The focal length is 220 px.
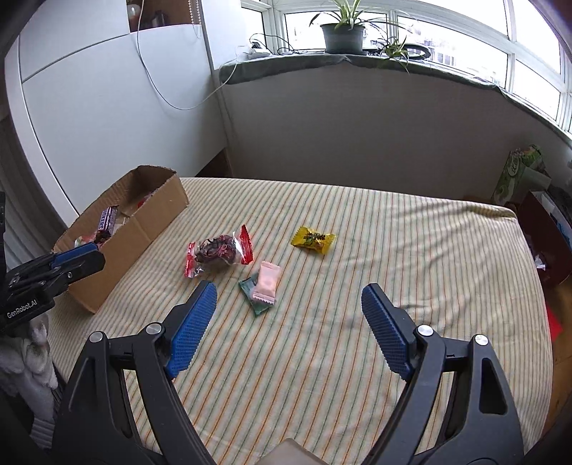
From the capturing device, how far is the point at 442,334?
0.158 metres

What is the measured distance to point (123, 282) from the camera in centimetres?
24.2

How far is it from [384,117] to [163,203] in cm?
63.4

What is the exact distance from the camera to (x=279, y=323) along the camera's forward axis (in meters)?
0.198

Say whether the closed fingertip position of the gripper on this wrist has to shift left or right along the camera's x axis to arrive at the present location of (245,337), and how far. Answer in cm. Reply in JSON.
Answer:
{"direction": "left", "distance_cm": 4.2}

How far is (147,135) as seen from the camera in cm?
46.1

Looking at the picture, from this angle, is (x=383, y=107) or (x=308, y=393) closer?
(x=308, y=393)

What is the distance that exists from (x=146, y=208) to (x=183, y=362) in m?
0.270

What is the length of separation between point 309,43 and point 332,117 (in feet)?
2.823

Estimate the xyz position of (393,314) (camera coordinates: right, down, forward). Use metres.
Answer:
(0.044, 0.036, 0.078)

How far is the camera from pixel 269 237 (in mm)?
279

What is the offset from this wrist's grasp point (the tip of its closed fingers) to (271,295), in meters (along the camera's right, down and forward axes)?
(-0.018, 0.033, 0.085)

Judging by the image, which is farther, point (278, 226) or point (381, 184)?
point (381, 184)

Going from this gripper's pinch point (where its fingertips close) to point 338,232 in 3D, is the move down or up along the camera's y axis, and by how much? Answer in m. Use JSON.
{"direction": "up", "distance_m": 0.029}

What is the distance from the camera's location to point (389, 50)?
40.0 centimetres

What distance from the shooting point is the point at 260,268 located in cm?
23.6

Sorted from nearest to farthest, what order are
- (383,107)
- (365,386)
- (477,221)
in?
(365,386) → (477,221) → (383,107)

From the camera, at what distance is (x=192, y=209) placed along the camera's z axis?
0.337 m

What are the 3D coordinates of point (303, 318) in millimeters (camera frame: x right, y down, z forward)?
(15, 89, 199)

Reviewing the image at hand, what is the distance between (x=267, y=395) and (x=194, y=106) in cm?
76.1

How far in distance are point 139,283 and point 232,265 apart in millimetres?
136

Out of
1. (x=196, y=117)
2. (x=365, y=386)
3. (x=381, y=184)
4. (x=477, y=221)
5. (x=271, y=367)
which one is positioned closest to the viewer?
(x=365, y=386)

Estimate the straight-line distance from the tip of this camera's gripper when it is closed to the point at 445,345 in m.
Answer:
0.093

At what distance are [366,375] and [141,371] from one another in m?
0.175

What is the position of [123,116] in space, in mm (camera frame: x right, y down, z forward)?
(-395, -265, 370)

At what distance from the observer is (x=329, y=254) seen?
25.0 cm

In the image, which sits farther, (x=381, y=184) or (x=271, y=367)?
(x=381, y=184)
